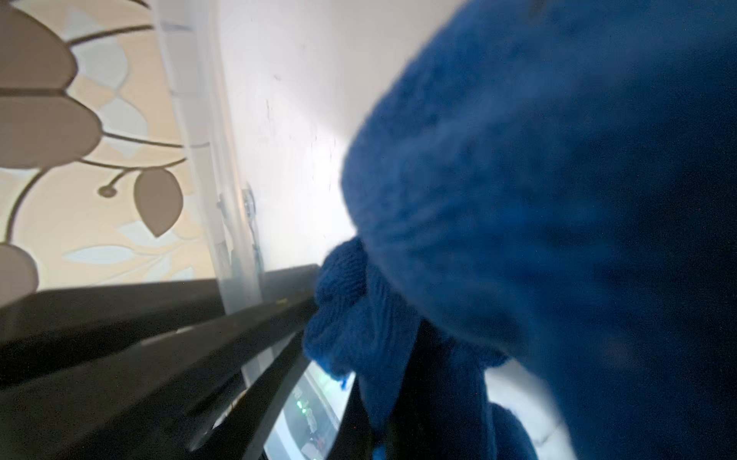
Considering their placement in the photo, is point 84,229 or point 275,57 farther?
point 84,229

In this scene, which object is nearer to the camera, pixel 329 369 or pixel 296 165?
pixel 329 369

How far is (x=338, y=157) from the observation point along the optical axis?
0.485 ft

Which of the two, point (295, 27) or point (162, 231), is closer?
point (295, 27)

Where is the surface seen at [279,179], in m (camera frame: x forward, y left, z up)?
(0.210, 0.077, 0.036)

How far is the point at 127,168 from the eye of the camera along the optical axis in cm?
40.3

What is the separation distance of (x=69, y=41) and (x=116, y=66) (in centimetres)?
4.1

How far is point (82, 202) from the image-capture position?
389 mm

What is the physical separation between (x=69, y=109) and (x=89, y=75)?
0.162 feet

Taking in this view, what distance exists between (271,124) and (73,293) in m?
0.146

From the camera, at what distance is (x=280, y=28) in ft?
0.509

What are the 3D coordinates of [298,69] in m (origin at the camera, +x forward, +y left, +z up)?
(0.153, 0.044, 0.086)

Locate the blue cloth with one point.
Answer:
(518, 198)

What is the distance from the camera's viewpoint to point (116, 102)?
35.7 centimetres

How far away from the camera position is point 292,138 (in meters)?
0.178

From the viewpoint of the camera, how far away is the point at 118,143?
382 millimetres

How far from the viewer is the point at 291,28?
0.485ft

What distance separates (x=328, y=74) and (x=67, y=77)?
16.18 inches
